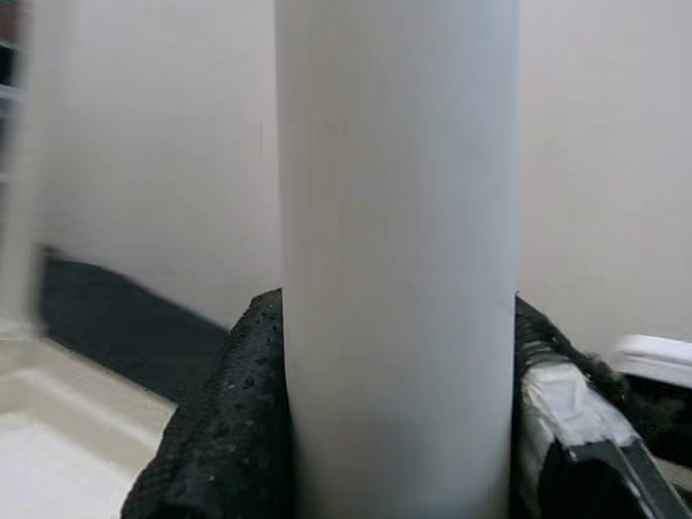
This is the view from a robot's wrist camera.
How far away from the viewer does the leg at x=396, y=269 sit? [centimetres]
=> 5.7 cm.
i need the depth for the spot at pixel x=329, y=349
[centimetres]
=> 6.0 cm.
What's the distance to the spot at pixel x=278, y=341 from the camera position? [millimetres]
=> 69 mm.
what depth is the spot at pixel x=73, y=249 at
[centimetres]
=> 84.2 cm.
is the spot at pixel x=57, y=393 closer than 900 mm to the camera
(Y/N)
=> Y.
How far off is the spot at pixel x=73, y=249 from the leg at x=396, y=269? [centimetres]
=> 91.9 cm.
